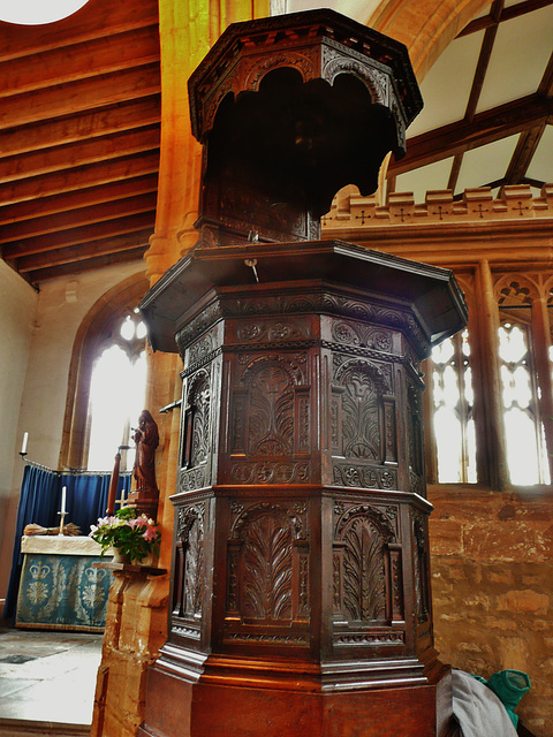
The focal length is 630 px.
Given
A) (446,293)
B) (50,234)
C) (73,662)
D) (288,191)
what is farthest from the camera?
(50,234)

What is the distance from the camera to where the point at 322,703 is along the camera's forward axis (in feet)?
6.24

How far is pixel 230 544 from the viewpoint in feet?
7.11

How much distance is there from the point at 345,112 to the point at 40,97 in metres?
5.35

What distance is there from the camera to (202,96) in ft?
9.89

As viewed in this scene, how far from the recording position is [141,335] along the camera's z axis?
38.0 feet

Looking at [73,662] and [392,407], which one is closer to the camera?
[392,407]

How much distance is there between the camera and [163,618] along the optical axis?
3.13 m

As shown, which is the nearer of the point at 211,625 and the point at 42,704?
the point at 211,625

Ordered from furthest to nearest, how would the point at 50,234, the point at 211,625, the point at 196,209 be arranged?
the point at 50,234 > the point at 196,209 > the point at 211,625

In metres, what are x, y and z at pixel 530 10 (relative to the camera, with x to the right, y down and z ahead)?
(2.87, -4.04, 7.08)

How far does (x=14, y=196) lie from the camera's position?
839 centimetres

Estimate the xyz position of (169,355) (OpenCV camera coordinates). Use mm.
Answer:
(-673, -84, 3953)

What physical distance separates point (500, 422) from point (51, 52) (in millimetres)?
5873

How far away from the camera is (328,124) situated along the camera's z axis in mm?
3078

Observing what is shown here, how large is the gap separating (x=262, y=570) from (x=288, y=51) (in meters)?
2.07

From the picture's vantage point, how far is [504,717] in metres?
2.75

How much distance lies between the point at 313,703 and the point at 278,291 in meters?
1.40

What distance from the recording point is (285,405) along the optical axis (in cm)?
228

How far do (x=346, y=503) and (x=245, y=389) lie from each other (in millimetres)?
549

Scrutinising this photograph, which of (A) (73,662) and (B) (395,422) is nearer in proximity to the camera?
(B) (395,422)

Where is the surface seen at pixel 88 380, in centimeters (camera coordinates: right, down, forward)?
(-329, 21, 1095)

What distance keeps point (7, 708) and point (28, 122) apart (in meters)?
6.10
